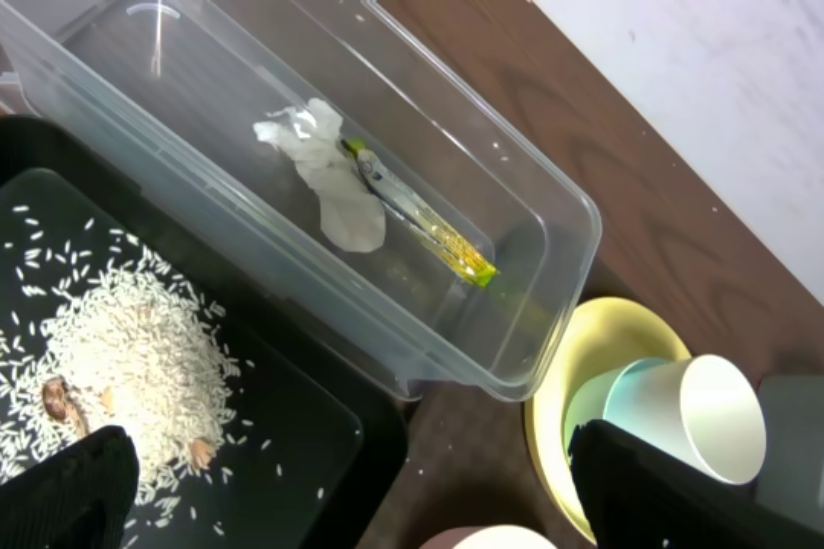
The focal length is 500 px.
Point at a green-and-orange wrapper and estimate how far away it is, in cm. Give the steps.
Location: (431, 229)
Edges: (344, 148), (488, 282)
Size in the image = sqrt((488 - 344)^2 + (282 - 148)^2) = 197 px
Actual size: about 12.9 cm
Distance from the camera = focal length * actual size / size in the image = 500 * 12.9 / 197 = 32.7 cm
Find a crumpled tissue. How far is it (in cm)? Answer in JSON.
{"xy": [333, 174], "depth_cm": 29.7}
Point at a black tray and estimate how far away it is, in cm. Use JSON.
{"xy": [315, 443], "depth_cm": 29.4}
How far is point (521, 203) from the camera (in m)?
0.305
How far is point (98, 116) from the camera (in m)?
0.219
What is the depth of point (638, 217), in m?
0.454
